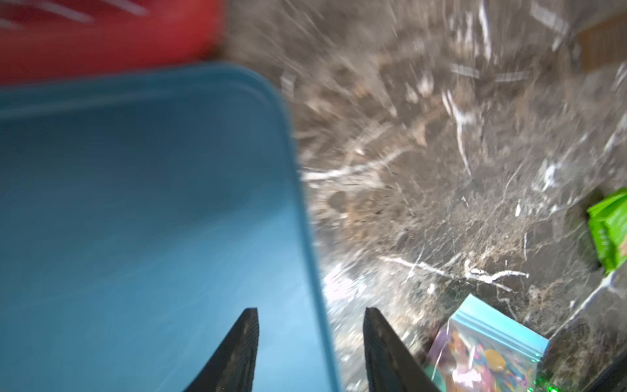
planar end effector move to the blue tray located at x=136, y=204 = 4.3 inches left, 0.8 inches up
fingers to the blue tray located at x=136, y=204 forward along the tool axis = 2.3 inches
